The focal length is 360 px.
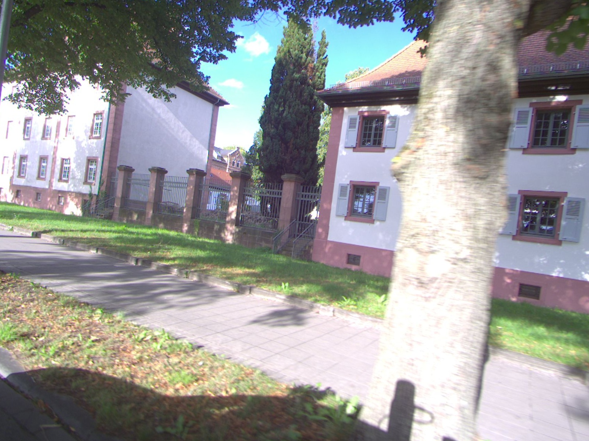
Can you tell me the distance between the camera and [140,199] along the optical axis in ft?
92.8

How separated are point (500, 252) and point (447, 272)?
37cm

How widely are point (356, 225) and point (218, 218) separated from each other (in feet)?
35.3

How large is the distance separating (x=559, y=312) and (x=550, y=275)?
2639 mm

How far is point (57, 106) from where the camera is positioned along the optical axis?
44.7 feet

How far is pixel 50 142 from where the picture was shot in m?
30.7

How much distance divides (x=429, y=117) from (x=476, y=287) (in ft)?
2.96

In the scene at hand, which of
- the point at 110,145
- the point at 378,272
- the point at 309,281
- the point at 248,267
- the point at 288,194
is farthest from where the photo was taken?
the point at 110,145

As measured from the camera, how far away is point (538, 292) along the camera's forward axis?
11.9 m

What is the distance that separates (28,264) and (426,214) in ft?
26.3

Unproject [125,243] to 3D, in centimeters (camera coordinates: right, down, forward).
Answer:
(-534, 70, 1160)

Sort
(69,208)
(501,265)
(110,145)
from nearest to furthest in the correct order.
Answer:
(501,265) < (110,145) < (69,208)

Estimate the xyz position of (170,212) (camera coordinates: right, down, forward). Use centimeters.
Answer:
(-854, -54, 2526)

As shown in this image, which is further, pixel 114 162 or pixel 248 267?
pixel 114 162

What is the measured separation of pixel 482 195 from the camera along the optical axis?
1804 mm

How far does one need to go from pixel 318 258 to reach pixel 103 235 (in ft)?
28.0

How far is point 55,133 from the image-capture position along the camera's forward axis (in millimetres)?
30441

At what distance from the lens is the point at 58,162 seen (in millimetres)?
29810

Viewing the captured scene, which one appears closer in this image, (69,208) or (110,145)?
(110,145)

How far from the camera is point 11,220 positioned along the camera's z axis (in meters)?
14.6

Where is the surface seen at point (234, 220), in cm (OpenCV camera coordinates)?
(-313, 1, 1912)

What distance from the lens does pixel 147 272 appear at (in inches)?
317

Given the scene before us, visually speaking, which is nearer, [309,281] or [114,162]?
[309,281]
